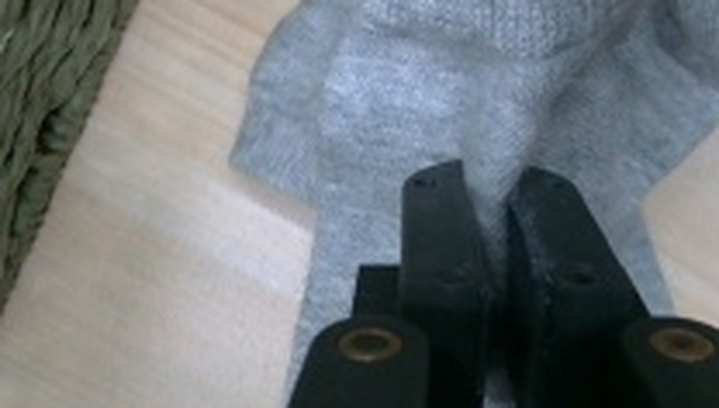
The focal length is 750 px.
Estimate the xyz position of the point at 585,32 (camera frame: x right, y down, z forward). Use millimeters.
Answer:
(31, -23, 99)

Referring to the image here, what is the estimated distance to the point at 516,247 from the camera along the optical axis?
9.4 centimetres

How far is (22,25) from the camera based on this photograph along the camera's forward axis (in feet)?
0.43

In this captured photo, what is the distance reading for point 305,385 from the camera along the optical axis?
6.8 centimetres

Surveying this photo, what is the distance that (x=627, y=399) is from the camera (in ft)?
0.23

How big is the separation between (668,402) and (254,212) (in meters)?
0.12

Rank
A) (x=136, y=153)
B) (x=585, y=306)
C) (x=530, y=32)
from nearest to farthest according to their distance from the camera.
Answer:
(x=585, y=306), (x=530, y=32), (x=136, y=153)

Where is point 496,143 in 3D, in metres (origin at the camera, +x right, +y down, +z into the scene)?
(0.020, -0.009, 0.108)

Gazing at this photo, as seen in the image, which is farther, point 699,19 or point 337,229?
point 337,229

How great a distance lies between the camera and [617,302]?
0.251ft

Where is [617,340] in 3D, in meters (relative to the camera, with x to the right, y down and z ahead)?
(0.025, 0.013, 0.072)

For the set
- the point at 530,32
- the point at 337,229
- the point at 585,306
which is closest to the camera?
the point at 585,306

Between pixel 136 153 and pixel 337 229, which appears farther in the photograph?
pixel 136 153

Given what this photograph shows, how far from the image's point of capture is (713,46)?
12.1cm

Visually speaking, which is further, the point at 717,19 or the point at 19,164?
the point at 19,164

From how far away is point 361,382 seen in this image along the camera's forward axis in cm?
6.8

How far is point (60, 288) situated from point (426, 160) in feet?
0.33

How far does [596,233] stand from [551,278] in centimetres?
1.2

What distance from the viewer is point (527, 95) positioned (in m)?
0.10

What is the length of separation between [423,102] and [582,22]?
1.09 inches

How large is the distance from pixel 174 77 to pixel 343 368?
11.2 centimetres

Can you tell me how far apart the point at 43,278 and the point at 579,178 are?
12.0cm

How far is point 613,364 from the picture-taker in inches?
2.90
